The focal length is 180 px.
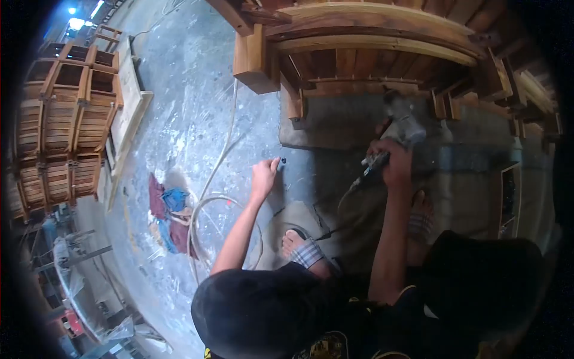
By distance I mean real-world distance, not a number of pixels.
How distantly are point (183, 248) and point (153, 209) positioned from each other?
27.1 centimetres

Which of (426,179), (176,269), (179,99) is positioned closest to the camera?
(426,179)

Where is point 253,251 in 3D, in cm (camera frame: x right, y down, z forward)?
(-13.0, 26.2, 63.9)

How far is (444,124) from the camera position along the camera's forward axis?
0.421 meters

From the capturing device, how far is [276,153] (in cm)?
58.2

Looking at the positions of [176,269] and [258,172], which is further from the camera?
[176,269]

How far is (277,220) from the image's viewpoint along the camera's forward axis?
59.2cm

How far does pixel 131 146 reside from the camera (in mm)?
804

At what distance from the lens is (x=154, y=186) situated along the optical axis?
2.466ft

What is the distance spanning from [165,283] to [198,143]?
3.117 feet

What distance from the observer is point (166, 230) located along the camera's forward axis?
2.494ft

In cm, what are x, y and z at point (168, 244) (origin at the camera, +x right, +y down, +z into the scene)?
(-62.2, 32.9, 76.2)

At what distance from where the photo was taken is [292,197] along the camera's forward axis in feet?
1.911

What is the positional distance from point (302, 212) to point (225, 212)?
0.301 meters

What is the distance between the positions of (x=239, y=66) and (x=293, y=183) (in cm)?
40.9

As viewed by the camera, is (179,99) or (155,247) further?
(155,247)

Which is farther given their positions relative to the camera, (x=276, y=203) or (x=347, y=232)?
(x=276, y=203)

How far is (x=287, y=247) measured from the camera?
563 millimetres

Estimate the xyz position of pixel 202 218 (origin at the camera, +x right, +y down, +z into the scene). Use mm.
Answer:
(-356, 156, 689)

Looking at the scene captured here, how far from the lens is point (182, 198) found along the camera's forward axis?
699mm

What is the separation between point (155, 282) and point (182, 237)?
68.5cm

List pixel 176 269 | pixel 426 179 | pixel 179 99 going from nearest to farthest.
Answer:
pixel 426 179, pixel 179 99, pixel 176 269

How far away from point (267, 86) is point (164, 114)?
2.427ft
